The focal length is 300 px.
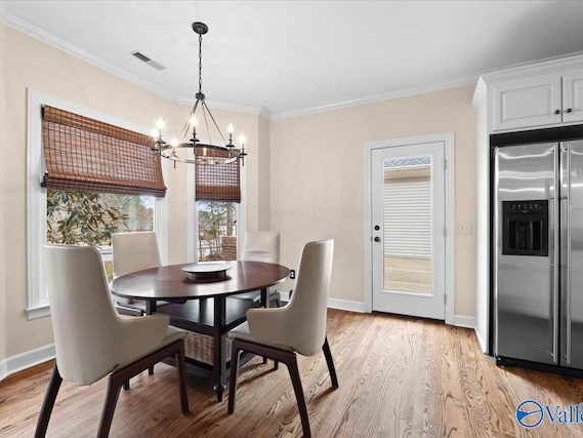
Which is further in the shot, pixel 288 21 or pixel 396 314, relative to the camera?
pixel 396 314

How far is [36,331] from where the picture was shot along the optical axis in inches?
93.9

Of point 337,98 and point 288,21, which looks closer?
point 288,21

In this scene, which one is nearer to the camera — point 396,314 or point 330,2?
point 330,2

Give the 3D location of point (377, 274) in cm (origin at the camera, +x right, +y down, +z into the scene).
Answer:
(104, 67, 356)

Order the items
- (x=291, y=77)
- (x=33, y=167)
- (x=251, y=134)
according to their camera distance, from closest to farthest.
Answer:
(x=33, y=167) < (x=291, y=77) < (x=251, y=134)

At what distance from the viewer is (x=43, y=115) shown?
2.42 m

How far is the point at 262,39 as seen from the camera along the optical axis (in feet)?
8.06

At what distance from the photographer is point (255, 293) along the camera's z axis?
9.08 feet

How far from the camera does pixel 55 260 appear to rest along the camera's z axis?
4.43 feet

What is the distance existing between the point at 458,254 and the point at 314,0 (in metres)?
2.75

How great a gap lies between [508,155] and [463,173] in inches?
33.5

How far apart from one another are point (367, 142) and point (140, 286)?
291 cm

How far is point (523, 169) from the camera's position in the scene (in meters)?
2.25

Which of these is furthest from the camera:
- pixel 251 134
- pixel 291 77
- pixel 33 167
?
pixel 251 134

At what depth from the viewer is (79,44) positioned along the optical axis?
2547mm

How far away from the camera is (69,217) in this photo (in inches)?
107

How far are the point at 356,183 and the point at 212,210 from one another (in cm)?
189

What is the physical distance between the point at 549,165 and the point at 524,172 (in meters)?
0.16

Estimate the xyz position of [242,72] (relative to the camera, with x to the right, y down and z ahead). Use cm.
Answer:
(-50, -149, 301)

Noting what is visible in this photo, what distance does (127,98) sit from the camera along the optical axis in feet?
10.2

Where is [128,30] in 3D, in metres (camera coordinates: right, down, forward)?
(-1.29, -1.49, 2.35)

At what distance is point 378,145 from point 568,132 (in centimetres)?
168
